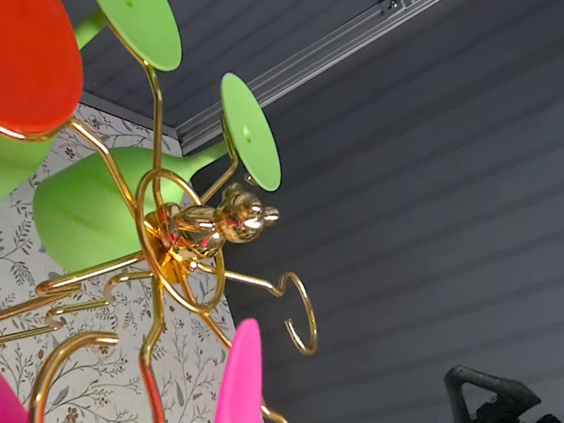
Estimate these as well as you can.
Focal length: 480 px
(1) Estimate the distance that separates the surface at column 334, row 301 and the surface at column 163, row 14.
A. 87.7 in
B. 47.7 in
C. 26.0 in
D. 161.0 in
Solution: C.
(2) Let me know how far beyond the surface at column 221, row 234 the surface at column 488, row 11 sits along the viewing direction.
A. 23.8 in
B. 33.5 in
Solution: A.
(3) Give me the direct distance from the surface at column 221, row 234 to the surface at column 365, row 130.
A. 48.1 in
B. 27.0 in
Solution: B.
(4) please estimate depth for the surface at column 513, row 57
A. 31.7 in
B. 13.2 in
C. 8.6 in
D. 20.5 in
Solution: A.
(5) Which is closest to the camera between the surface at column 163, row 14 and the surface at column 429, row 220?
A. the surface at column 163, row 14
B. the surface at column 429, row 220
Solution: A.
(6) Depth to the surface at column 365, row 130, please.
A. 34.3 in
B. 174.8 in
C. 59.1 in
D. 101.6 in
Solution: A.
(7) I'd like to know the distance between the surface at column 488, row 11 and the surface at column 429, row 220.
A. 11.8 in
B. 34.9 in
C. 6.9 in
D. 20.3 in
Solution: A.
